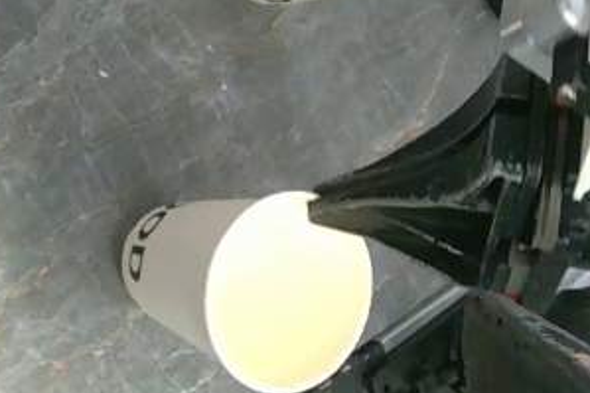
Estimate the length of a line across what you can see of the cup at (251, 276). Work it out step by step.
Actual span ≈ 8.2 cm
Opposite edges: (200, 347), (312, 194)
Apparent span = √((312 - 200)² + (347 - 194)²) = 190 px
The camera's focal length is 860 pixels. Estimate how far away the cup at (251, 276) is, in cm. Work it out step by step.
Distance from the camera = focal length × actual span / apparent span = 860 × 8.2 / 190 = 37.1 cm
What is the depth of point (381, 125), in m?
0.583
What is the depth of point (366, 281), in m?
0.394
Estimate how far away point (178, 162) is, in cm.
48.5
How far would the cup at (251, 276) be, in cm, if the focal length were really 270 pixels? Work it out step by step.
Distance from the camera = focal length × actual span / apparent span = 270 × 8.2 / 190 = 11.7 cm
